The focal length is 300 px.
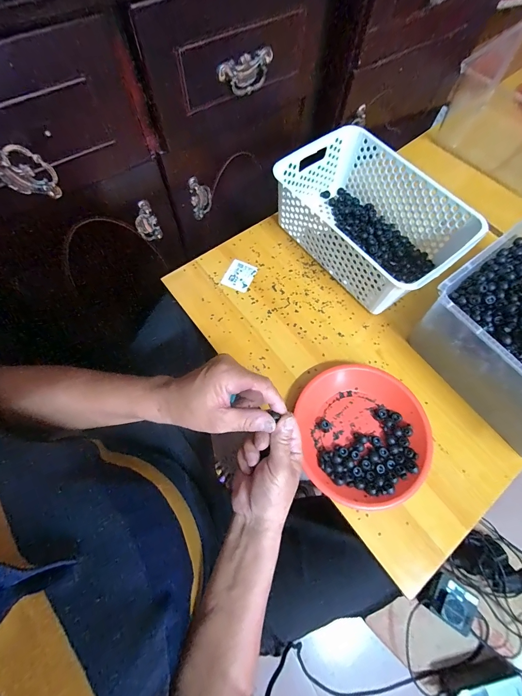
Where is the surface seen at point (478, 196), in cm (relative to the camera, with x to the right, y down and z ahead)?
(48.7, -33.9, 66.1)

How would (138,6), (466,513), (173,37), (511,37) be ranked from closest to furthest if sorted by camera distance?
1. (138,6)
2. (173,37)
3. (466,513)
4. (511,37)

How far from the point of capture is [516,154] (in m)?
0.695

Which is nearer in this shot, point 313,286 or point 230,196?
point 313,286

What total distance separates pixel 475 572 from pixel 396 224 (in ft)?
2.269

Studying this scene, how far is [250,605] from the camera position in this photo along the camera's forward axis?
292mm

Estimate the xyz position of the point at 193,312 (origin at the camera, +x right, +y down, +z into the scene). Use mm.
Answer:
(-116, -61, 510)

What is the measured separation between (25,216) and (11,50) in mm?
176

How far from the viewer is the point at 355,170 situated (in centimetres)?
58.1

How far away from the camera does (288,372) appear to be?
477 mm

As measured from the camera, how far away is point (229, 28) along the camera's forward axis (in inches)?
14.79

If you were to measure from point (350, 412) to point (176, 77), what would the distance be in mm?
522

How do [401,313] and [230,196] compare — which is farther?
[230,196]

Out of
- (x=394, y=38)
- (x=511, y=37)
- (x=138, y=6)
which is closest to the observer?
(x=138, y=6)

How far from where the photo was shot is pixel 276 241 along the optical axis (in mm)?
572

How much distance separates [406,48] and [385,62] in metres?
0.042

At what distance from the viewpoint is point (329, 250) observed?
0.495 metres

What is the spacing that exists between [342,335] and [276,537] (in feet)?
1.045

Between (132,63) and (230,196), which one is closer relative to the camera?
(132,63)

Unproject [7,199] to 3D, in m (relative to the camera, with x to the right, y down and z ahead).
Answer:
(-0.321, -0.188, 0.374)

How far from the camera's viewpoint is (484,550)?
0.597 meters

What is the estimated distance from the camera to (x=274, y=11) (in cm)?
39.6
